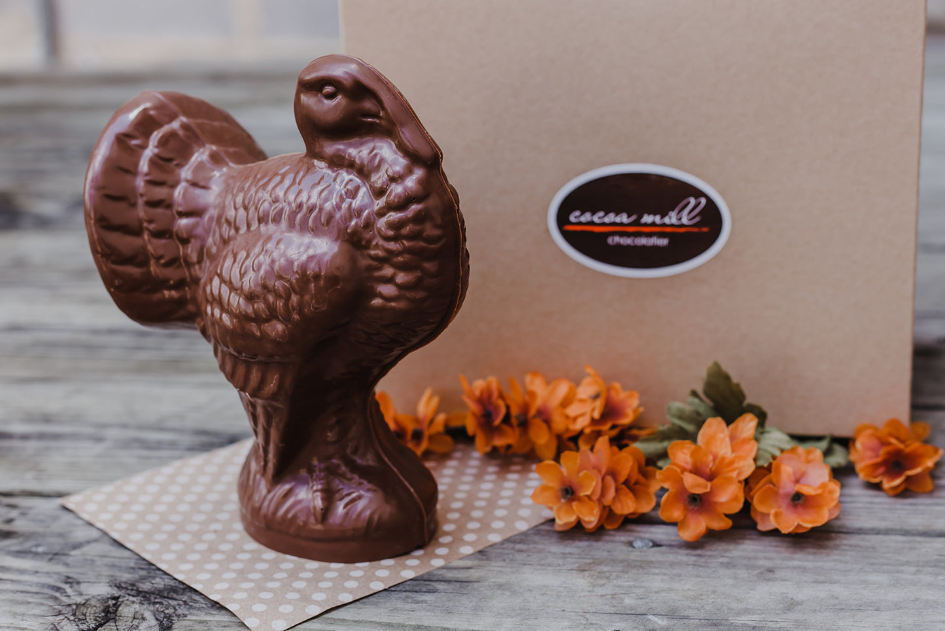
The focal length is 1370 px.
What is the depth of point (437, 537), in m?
0.512
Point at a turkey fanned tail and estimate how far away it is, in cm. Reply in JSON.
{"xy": [159, 201], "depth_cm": 49.3}
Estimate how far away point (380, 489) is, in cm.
49.5
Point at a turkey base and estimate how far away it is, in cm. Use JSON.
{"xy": [335, 489], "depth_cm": 49.5}
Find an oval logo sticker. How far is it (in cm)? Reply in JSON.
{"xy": [639, 220], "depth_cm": 57.1}
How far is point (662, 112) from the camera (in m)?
0.562
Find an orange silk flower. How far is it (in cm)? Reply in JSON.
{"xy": [708, 476], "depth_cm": 51.4}
